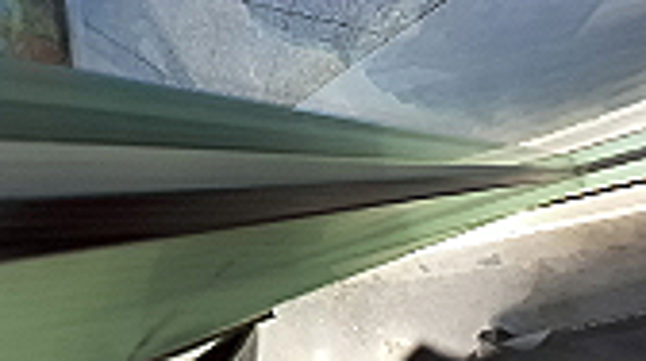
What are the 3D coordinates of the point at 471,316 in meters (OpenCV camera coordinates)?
(0.414, 0.381, 0.966)

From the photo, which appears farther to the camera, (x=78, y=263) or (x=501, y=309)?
(x=501, y=309)

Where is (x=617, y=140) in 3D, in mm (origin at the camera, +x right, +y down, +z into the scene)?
(504, -69, 593)

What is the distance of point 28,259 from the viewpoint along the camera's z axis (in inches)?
3.22

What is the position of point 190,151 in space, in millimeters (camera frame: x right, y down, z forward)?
(-53, -11, 139)

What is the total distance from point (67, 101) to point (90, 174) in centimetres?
3.5

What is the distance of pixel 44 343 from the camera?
103 mm

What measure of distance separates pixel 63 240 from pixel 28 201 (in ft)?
0.04

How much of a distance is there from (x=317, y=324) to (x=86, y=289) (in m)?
1.40

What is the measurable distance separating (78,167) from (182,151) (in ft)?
0.12

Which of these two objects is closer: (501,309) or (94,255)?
(94,255)

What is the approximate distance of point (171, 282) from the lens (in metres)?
0.12

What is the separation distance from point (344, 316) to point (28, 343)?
1289mm

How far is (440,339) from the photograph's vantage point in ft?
3.38

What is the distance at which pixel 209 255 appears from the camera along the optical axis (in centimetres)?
13.4

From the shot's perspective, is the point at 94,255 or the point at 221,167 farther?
the point at 221,167

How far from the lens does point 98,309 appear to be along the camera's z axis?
0.11 m

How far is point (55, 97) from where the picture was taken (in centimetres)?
11.7

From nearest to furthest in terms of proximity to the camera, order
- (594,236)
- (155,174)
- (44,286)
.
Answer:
(44,286)
(155,174)
(594,236)

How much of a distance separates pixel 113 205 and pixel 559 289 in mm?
989

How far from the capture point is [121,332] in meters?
0.12

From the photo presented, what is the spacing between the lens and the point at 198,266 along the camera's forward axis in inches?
5.17

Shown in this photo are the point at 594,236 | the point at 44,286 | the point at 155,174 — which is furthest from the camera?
the point at 594,236
